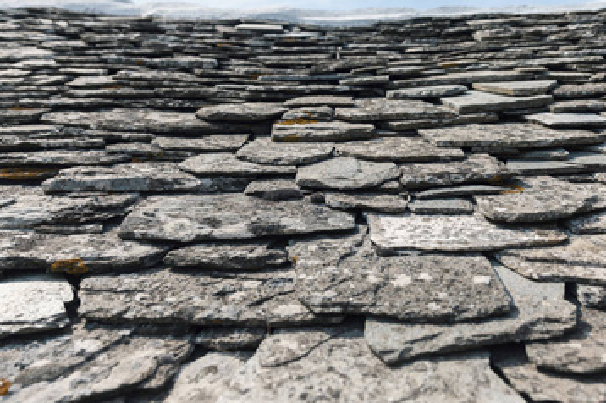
[INFO] the flat gray stone at (197, 300) actual length: 0.420 m
[INFO] the flat gray stone at (197, 300) distance from viewpoint: 0.792 m
